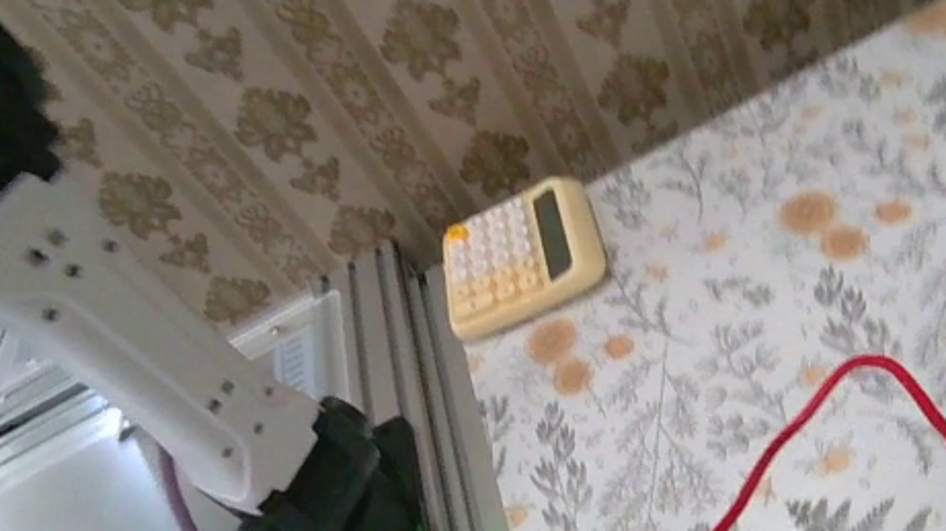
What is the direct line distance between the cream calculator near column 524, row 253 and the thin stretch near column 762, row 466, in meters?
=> 0.256 meters.
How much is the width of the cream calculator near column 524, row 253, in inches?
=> 5.1 inches.
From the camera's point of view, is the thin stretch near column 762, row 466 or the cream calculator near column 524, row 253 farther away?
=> The cream calculator.
